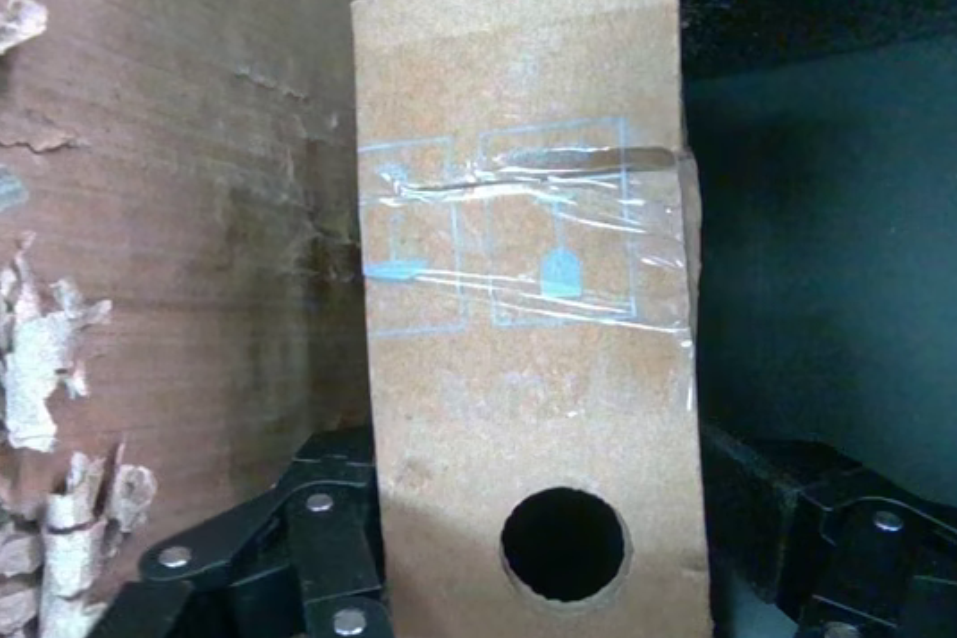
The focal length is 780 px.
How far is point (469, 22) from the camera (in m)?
0.127
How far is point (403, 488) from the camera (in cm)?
13.0
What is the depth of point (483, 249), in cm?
12.7
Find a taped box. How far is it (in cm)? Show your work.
Pixel: (525, 258)
Edge pixels: (371, 365), (693, 348)
Span in the image = sqrt((693 - 371)^2 + (365 - 348)^2) = 322 px
True span: about 5.2 cm
Distance from the camera = focal length * true span / span in the image = 780 * 5.2 / 322 = 12.6 cm
